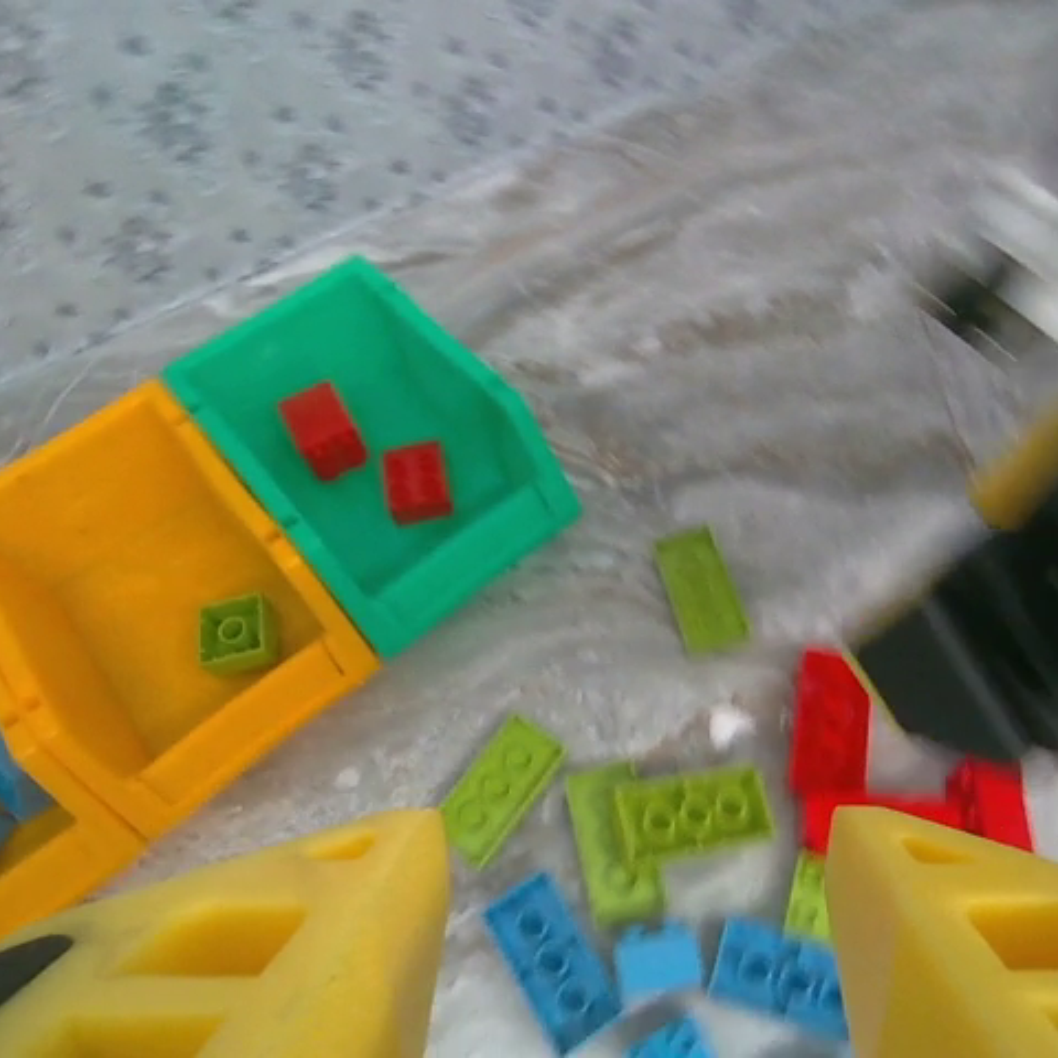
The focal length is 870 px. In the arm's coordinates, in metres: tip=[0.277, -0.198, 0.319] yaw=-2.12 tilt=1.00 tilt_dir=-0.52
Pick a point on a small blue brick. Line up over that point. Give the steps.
Small blue brick: at (653, 964)
Going straight down, the gripper lands at: (668, 1003)
Gap right in the image ≈ -0.005 m
Gap up in the image ≈ 0.012 m
Image right, in the arm's axes = (cos(yaw), sin(yaw)) = (cos(-2.12), sin(-2.12)) = (-0.522, -0.853)
Image up, in the arm's axes = (-sin(yaw), cos(yaw)) = (0.853, -0.522)
Move = gap right × image right + gap up × image up = -0.005 × (-0.522, -0.853) + 0.012 × (0.853, -0.522) = (0.013, -0.002) m
New position = tip + move = (0.277, -0.198) + (0.013, -0.002) = (0.290, -0.200) m
Distance to move = √(0.013² + (-0.002)²) = 0.013 m
Lined up before moving (within 0.02 m)? 0.013 < 0.02, so yes
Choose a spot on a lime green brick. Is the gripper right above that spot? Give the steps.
Lime green brick: at (497, 792)
Going straight down, the gripper lands at: (668, 1003)
Gap right in the image ≈ -0.075 m
Gap up in the image ≈ 0.084 m
Image right, in the arm's axes = (cos(yaw), sin(yaw)) = (cos(-2.12), sin(-2.12)) = (-0.522, -0.853)
Image up, in the arm's axes = (-sin(yaw), cos(yaw)) = (0.853, -0.522)
Move = gap right × image right + gap up × image up = -0.075 × (-0.522, -0.853) + 0.084 × (0.853, -0.522) = (0.111, 0.020) m
New position = tip + move = (0.277, -0.198) + (0.111, 0.020) = (0.388, -0.178) m
Distance to move = √(0.111² + 0.020²) = 0.113 m
Lined up (within 0.02 m)? 0.113 ≥ 0.02, so no
